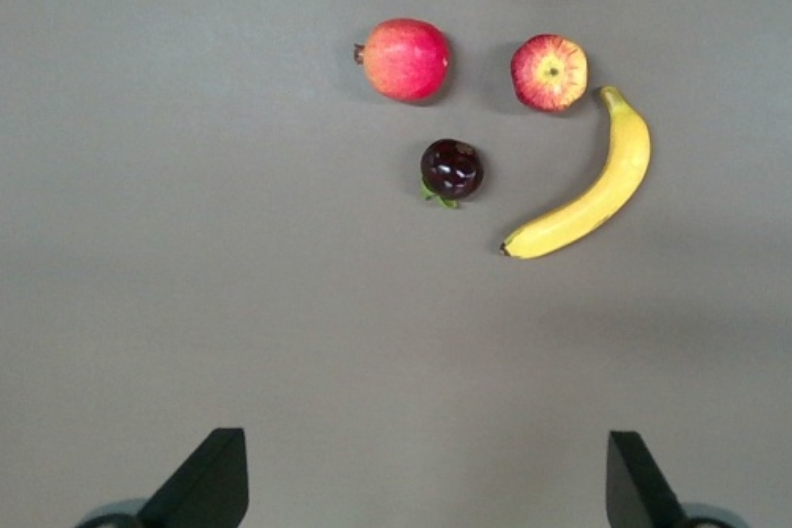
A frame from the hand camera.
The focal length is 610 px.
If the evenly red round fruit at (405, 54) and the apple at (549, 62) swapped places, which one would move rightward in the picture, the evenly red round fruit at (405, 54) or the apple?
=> the evenly red round fruit
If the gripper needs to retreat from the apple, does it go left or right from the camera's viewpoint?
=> left
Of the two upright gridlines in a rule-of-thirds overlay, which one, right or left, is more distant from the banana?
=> left
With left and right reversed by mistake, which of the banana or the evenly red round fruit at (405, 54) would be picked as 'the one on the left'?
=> the banana
